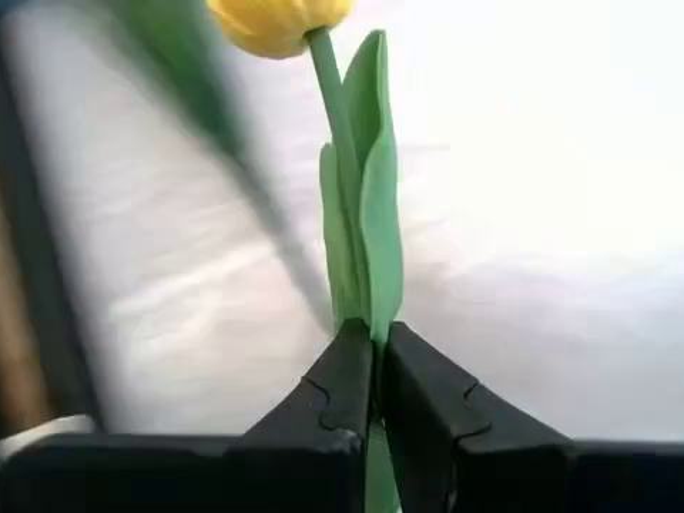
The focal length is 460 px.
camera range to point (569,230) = 20cm.
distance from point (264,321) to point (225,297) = 2cm.
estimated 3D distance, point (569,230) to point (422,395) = 16cm.
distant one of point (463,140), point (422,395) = Point (463,140).
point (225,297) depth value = 22cm.
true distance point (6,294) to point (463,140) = 23cm.
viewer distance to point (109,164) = 23cm.
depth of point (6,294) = 22cm.
